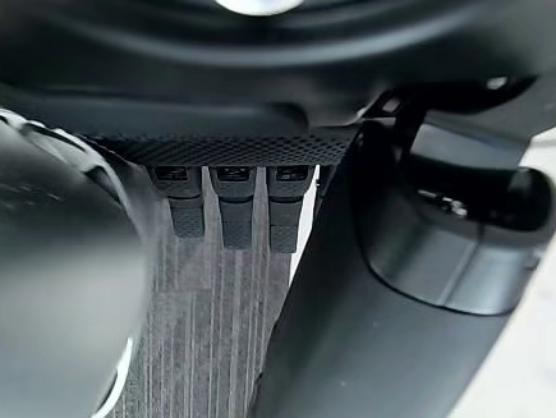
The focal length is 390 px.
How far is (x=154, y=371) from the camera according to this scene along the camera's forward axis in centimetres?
62.7

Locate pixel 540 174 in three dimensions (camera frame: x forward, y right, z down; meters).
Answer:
(0.070, 0.046, -0.006)

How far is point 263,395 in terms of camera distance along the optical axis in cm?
9.2

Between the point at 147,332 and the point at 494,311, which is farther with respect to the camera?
the point at 147,332

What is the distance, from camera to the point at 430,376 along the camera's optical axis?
2.76 inches

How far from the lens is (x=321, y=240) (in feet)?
0.239

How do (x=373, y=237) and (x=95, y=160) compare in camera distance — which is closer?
(x=373, y=237)

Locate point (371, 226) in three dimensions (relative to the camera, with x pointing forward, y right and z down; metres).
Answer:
(0.064, 0.015, 0.003)

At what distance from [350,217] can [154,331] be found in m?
0.620

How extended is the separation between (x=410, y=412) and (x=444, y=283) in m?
0.032

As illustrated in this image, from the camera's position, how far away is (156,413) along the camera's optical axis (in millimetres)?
642

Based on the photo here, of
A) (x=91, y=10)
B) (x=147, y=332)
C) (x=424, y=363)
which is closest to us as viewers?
(x=91, y=10)

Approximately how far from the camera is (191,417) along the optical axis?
67.1 cm

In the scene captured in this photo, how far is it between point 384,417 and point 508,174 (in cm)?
5.2

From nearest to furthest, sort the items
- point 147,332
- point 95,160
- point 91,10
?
point 91,10 < point 95,160 < point 147,332

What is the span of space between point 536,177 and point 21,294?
0.095m

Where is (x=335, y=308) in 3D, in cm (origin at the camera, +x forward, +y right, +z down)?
(7.0, 1.1, 1.8)

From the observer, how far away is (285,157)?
0.108 meters

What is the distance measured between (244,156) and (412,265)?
60mm

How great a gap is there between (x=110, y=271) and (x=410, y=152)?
76mm

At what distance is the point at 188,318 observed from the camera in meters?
0.635

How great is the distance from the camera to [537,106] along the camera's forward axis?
6.2 centimetres

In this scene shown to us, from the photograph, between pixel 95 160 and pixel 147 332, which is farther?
pixel 147 332
